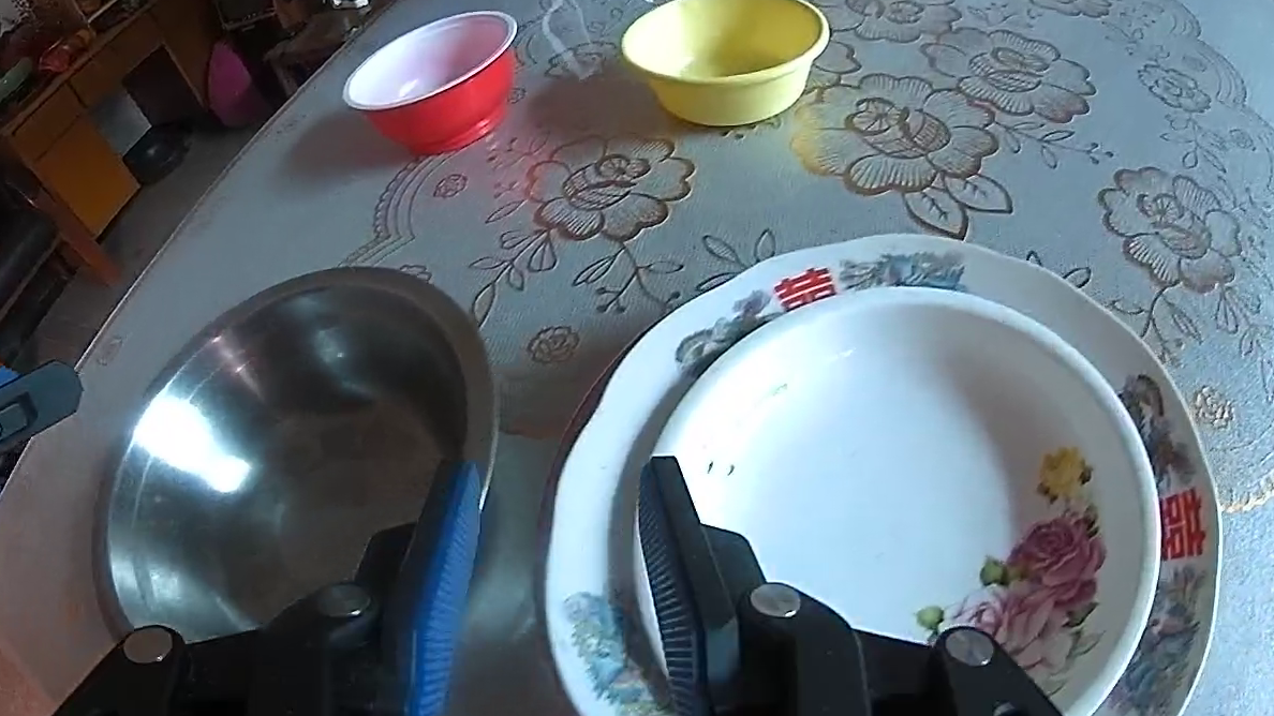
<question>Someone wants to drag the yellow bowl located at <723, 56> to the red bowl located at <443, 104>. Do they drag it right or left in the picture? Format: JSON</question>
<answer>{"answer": "left"}</answer>
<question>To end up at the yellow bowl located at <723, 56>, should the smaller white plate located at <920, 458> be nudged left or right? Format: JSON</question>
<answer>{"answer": "left"}</answer>
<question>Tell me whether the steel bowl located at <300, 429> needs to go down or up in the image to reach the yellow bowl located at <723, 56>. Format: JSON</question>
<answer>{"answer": "up"}</answer>
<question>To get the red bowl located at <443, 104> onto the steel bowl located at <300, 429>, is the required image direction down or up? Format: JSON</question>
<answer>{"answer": "down"}</answer>
